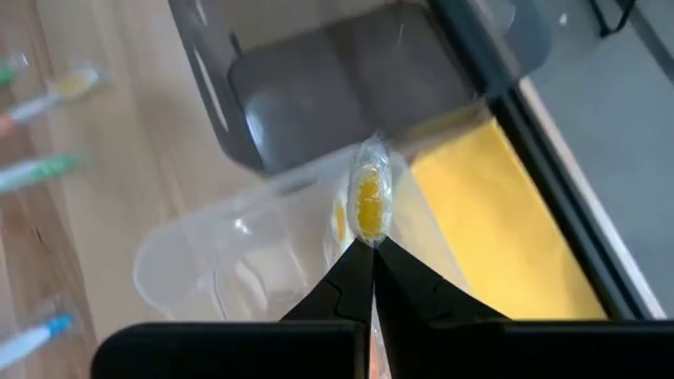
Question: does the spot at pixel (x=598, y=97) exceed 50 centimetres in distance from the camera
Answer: yep

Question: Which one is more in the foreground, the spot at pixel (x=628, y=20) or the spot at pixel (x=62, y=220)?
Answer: the spot at pixel (x=62, y=220)

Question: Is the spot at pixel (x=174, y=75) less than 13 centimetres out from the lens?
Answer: nope

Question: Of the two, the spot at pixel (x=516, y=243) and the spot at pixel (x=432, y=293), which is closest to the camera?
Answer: the spot at pixel (x=432, y=293)

